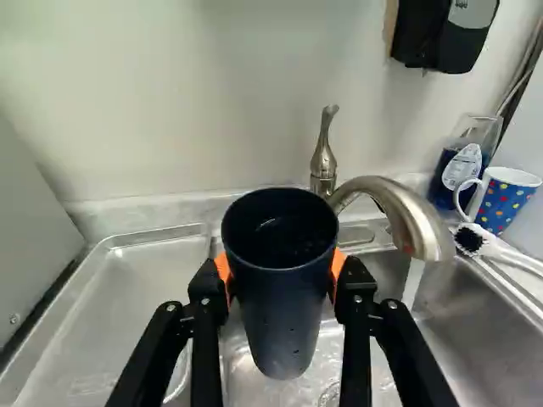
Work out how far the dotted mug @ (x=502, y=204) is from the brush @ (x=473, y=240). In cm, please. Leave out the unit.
9.0
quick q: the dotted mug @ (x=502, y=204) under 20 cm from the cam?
nope
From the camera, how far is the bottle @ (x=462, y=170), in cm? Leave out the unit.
44.7
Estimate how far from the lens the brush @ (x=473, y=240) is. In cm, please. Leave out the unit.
39.6
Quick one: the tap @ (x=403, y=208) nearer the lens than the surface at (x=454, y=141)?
yep
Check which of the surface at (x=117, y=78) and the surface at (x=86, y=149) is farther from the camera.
surface at (x=86, y=149)
